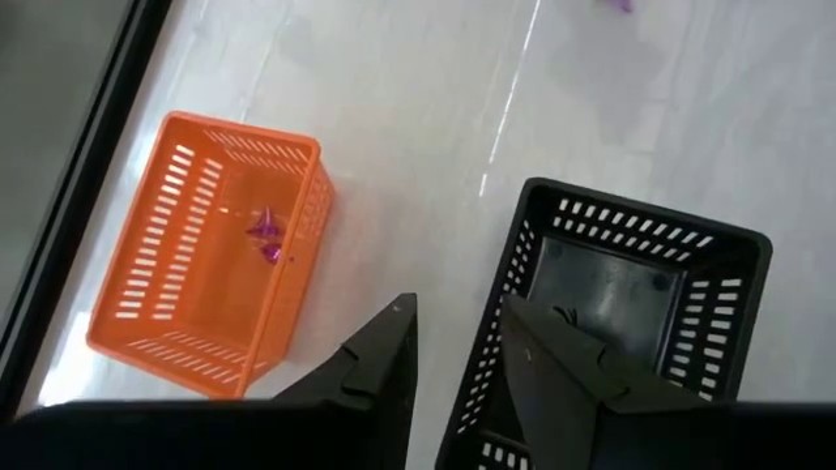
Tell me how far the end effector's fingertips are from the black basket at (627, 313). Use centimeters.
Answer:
17.3
